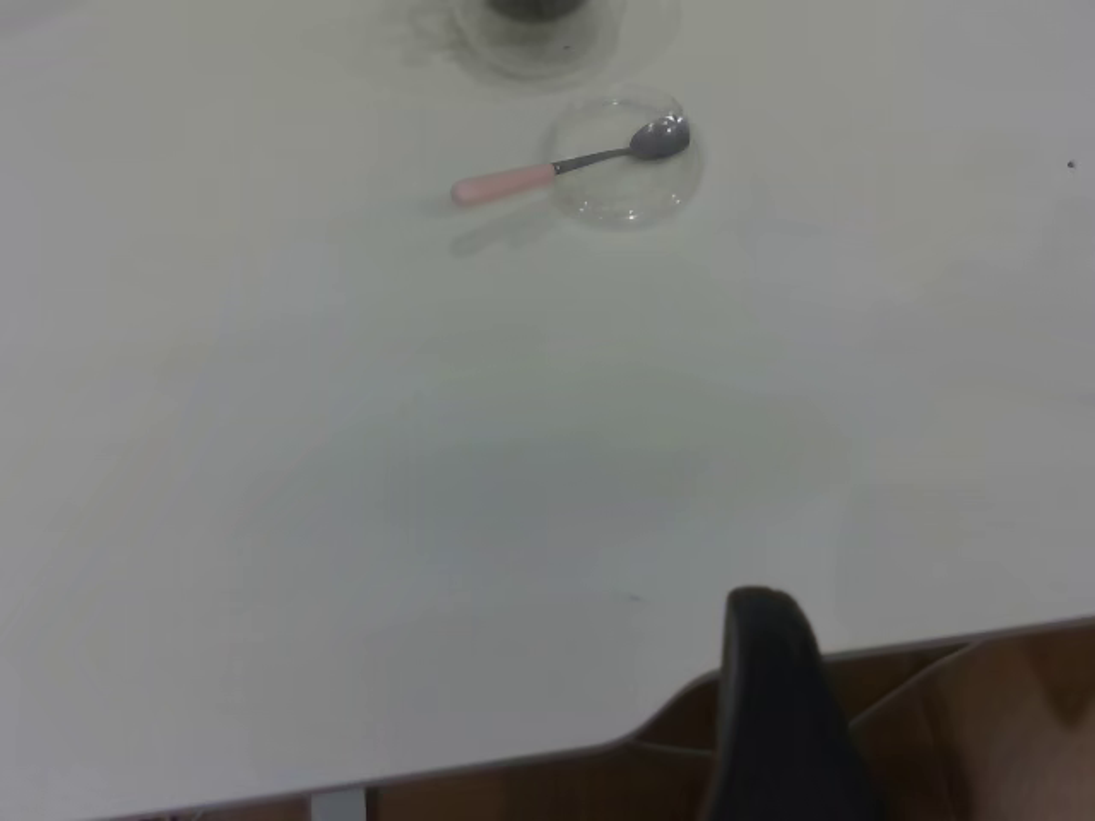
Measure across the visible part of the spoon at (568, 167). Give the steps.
Real size ≈ 13.3 cm
Edge pixels: (457, 203), (687, 130)
Size in pixels = √((687 − 457)² + (203 − 130)²) = 241 px
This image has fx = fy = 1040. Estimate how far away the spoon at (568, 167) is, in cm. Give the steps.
Distance = focal length × real size / size in pixels = 1040 × 13.3 / 241 = 57.4 cm
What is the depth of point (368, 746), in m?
0.450
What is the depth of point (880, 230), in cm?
55.6
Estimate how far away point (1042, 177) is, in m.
0.567
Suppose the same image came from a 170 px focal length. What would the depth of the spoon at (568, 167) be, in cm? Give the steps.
Distance = focal length × real size / size in pixels = 170 × 13.3 / 241 = 9.4 cm
